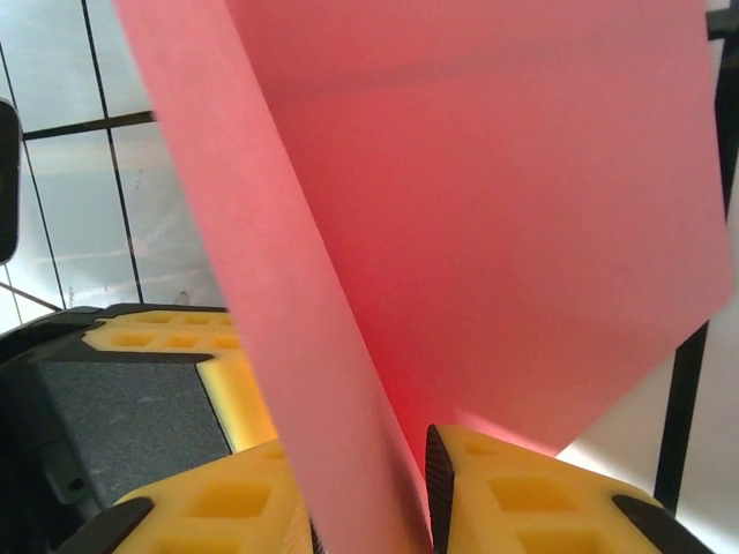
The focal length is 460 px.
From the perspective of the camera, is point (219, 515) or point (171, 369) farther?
point (171, 369)

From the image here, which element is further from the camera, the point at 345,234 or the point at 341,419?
the point at 345,234

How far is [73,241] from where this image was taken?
0.770ft

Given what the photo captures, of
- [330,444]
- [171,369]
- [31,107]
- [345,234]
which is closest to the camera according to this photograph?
[330,444]

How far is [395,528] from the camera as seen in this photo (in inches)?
2.88

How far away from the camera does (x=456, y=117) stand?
0.304 ft

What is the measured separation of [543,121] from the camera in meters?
0.083

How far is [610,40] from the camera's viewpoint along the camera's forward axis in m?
0.074

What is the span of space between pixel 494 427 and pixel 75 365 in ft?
0.306

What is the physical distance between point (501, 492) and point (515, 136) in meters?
0.063

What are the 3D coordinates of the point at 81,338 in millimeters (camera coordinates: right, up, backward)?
(-69, -14, -108)

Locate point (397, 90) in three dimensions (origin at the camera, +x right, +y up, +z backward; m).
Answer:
(0.006, 0.042, -0.099)

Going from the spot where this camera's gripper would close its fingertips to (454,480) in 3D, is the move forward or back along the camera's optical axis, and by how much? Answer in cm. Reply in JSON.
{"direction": "back", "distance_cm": 2.3}

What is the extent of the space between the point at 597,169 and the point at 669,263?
0.020m

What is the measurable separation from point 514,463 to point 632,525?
0.062 ft

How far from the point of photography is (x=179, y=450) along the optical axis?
0.102m

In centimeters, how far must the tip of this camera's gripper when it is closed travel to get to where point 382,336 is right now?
3.3

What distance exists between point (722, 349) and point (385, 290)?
69 mm

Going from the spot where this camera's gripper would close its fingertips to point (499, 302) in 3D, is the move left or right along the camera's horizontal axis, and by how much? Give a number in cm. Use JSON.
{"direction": "right", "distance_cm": 2.6}

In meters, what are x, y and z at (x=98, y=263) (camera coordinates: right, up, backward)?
(-0.133, 0.009, -0.222)

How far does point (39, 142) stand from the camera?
0.753 ft

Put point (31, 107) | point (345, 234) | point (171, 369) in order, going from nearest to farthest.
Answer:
1. point (171, 369)
2. point (345, 234)
3. point (31, 107)

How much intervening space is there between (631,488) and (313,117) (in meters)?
0.101

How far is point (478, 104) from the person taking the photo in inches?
3.52

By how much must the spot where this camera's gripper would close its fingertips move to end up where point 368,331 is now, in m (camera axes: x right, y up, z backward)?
(-0.002, 0.021, -0.029)

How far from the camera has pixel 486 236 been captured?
0.095 meters

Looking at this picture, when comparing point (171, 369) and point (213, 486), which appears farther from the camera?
point (171, 369)
